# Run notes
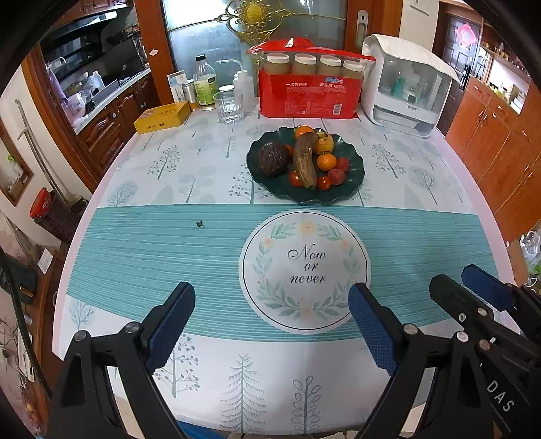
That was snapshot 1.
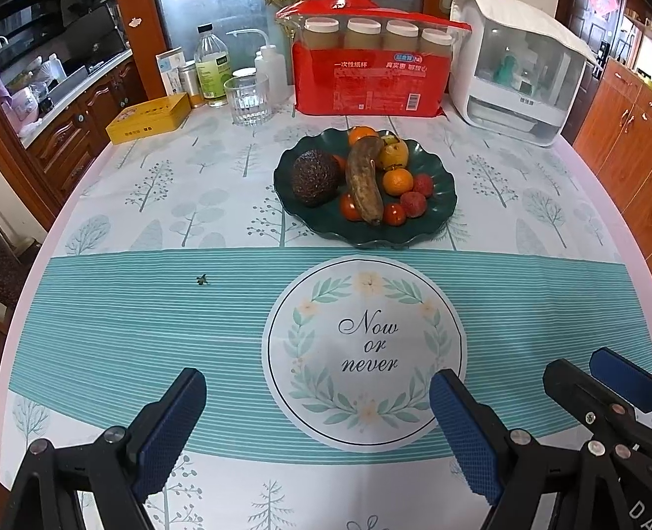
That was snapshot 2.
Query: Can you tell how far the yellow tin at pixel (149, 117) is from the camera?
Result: Roughly 50.3 centimeters
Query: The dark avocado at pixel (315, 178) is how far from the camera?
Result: Roughly 34.7 centimeters
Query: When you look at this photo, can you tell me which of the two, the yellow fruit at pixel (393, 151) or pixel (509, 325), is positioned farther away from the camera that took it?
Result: The yellow fruit at pixel (393, 151)
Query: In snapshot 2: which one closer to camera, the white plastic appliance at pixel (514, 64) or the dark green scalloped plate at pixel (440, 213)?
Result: The dark green scalloped plate
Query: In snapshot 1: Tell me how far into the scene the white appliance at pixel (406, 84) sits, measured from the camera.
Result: Roughly 40.0 centimeters
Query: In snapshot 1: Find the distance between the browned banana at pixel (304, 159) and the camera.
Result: Roughly 33.8 centimeters
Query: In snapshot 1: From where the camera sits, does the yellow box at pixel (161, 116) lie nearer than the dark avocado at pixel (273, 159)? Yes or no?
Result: No
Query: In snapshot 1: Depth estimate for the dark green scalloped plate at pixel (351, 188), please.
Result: Roughly 35.9 centimeters
